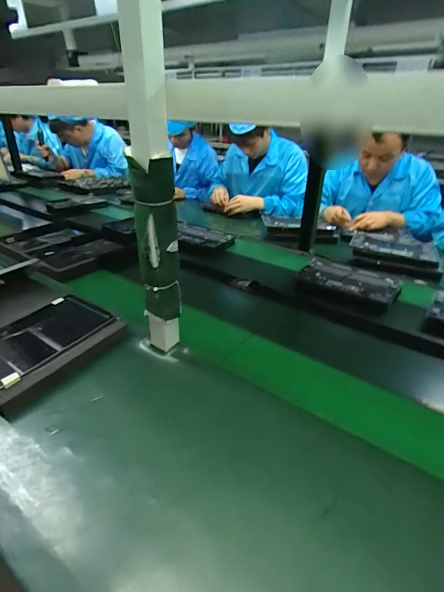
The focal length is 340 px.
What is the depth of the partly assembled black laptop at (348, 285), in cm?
95.1
